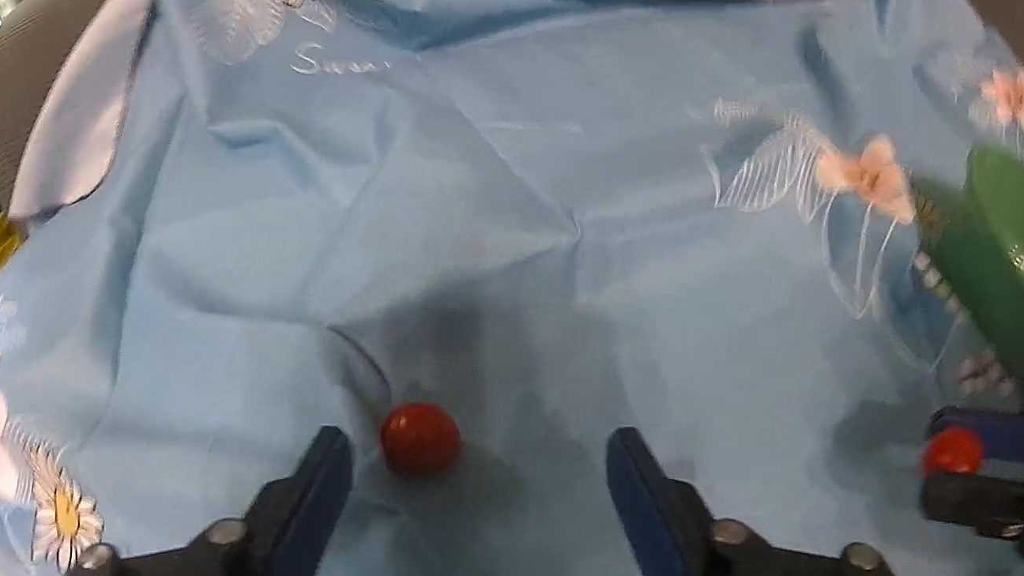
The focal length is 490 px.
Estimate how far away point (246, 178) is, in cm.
27.5
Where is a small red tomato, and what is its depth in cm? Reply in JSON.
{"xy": [421, 439], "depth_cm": 15.9}
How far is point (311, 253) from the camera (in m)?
0.226
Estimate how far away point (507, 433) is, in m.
0.182
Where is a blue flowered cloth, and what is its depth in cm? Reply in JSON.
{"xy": [562, 211], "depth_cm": 20.9}
